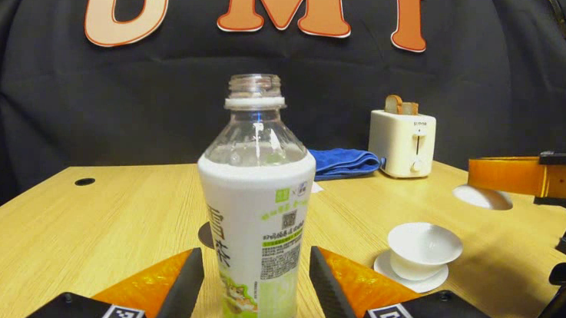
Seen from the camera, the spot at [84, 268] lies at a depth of 7.9 in.
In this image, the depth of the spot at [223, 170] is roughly 4.1 in.
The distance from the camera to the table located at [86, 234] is 10.8 in.
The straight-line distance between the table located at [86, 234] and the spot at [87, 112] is 18.0 in.
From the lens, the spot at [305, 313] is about 7.6 in away.
